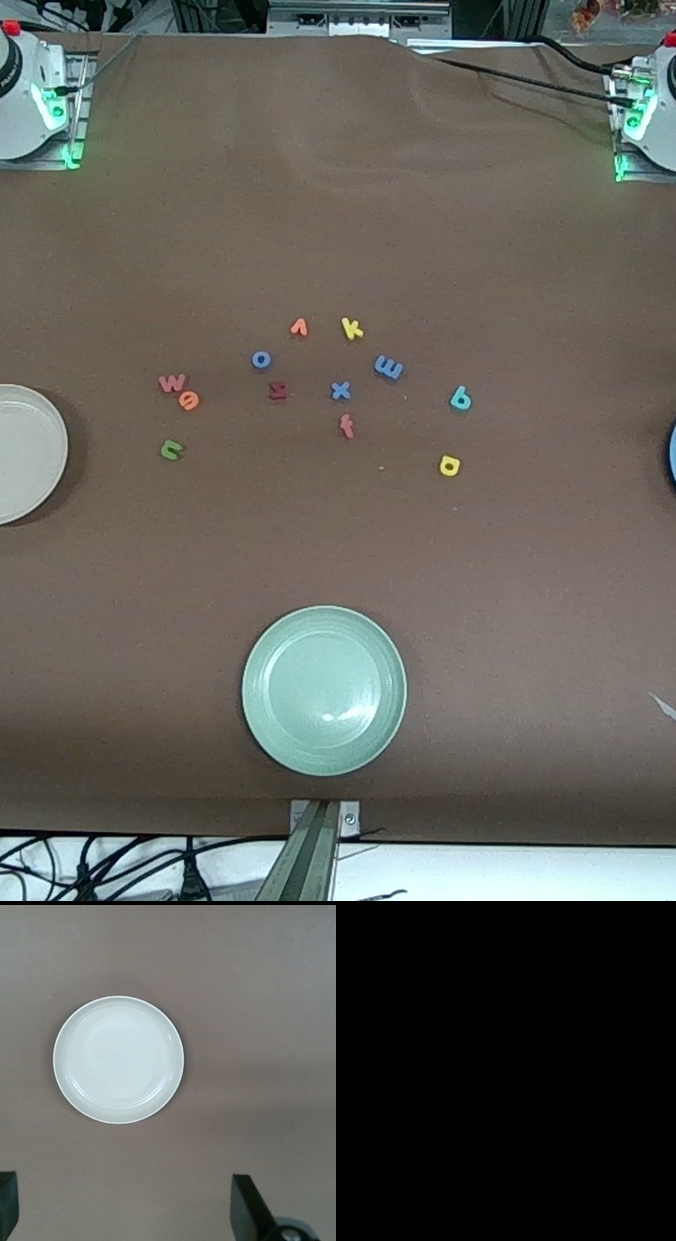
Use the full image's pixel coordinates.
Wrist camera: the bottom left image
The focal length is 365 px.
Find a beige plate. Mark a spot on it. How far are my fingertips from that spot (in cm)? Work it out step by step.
Where the fingertips would meet: at (127, 1182), depth ≈ 16.4 cm
Beige plate: at (118, 1059), depth ≈ 57.2 cm
Forward = object depth − fingertip depth = 57.2 − 16.4 = 40.8 cm
Right of the fingertips ≈ -4.1 cm
Down from the fingertips ≈ -4.5 cm
Straight-line distance = √(forward² + right² + down²) = √(40.8² + (-4.1)² + (-4.5)²) = 41.3 cm
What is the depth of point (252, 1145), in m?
0.613
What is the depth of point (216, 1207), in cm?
62.9
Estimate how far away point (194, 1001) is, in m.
0.567
